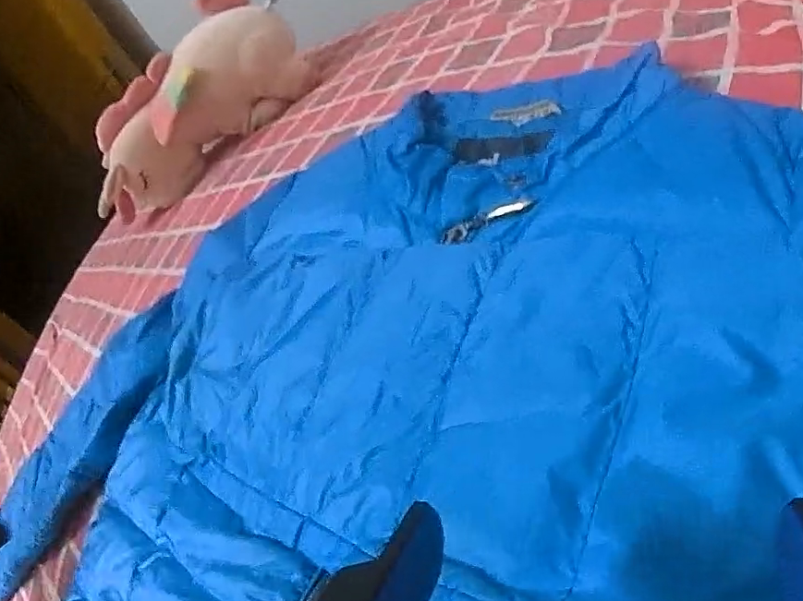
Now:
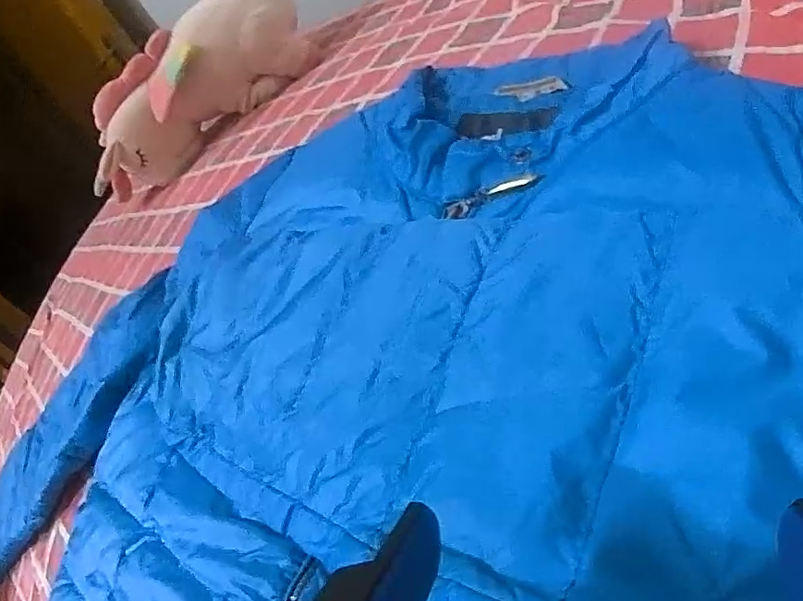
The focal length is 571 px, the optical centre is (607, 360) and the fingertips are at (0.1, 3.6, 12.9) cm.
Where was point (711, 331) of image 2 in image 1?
[697, 351]
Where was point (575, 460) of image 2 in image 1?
[570, 475]
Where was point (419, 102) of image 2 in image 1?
[418, 127]
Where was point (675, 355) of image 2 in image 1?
[663, 375]
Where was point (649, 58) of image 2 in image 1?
[639, 81]
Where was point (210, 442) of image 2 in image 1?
[221, 461]
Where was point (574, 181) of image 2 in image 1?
[567, 205]
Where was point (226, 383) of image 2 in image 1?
[236, 404]
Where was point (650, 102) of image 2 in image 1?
[641, 125]
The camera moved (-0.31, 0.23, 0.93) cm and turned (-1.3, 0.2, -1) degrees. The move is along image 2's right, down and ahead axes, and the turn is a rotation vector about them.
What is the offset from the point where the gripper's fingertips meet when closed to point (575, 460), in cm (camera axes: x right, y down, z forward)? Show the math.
Match in image 1: (570, 475)
Lens distortion: small
Without the rotation = (570, 475) rotated by (1.3, -0.2, 1) degrees = (566, 461)
Disparity in x = 566 - 575 = -9 px, too small to triangulate
Depth by eye: about 16.4 cm
Right of the camera = (x - centre x) * depth / focal length = (575 - 607) * 16.4 / 571 = -0.9 cm
Down from the camera = (y - centre y) * depth / focal length = (460 - 360) * 16.4 / 571 = 2.9 cm
Offset = (right, down, depth) - fingertips = (-0.9, 2.9, 16.4) - (0.1, 3.6, 12.9) = (-1.0, -0.7, 3.5) cm
Between the fingers? no
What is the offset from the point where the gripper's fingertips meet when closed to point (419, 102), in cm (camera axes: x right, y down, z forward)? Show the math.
Match in image 1: (418, 127)
Lens distortion: too large to triangulate
Depth by eye: about 29.1 cm
Right of the camera: about -10.8 cm
Down from the camera: about -14.9 cm
Offset = (right, down, depth) - fingertips = (-10.8, -14.9, 29.1) - (0.1, 3.6, 12.9) = (-10.9, -18.5, 16.2) cm
Between the fingers? no
